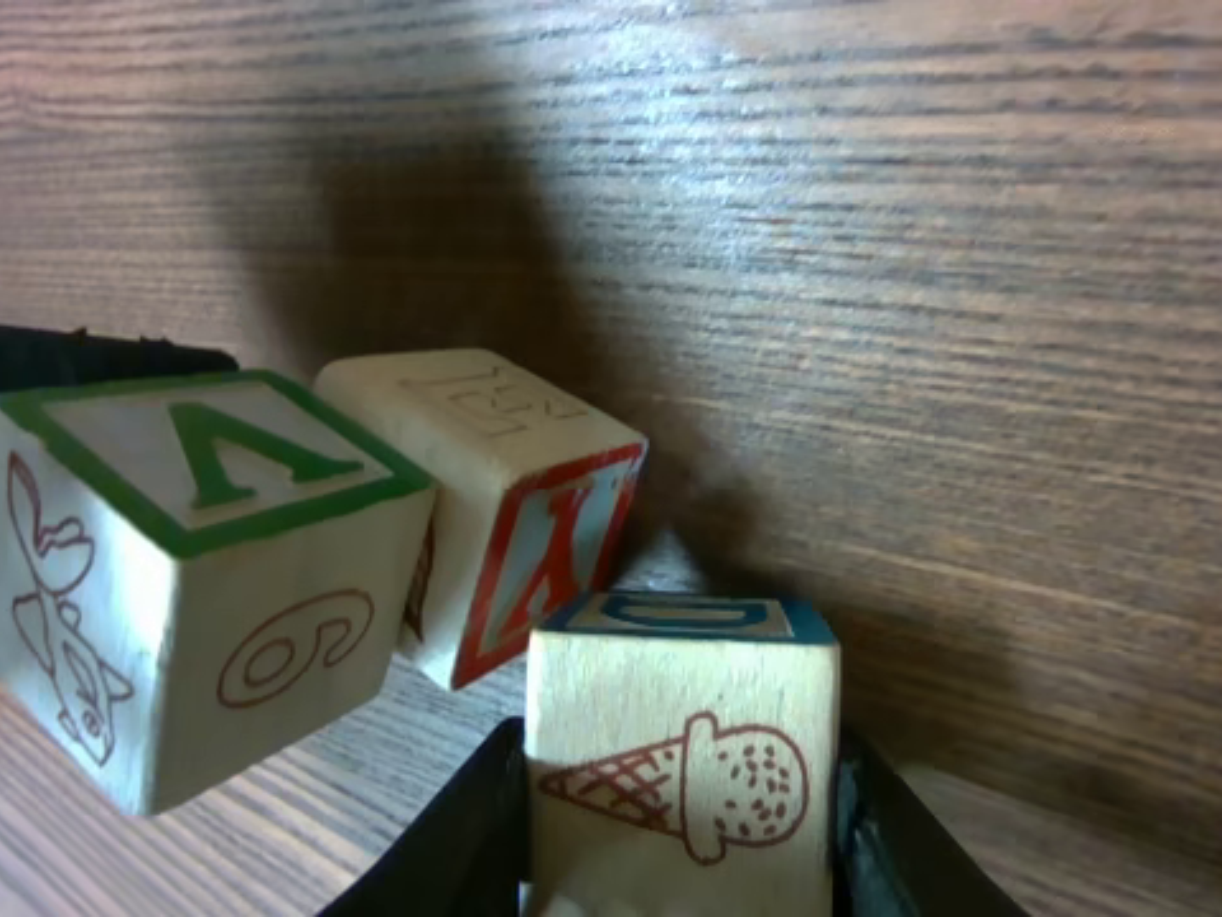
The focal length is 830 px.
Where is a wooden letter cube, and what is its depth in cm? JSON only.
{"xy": [207, 518], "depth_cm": 7.0}
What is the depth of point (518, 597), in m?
0.097
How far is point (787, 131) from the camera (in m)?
0.095
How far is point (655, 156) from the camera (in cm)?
10.4
